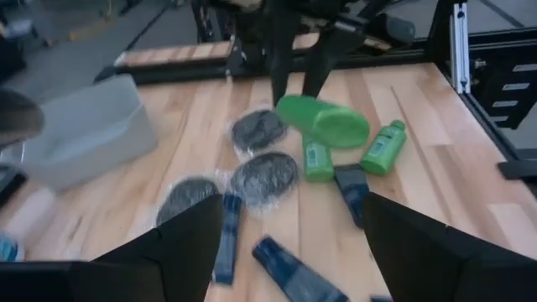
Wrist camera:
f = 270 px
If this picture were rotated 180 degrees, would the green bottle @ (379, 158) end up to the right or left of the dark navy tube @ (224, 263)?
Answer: left
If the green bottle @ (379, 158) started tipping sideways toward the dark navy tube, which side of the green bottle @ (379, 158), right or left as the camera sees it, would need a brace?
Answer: left
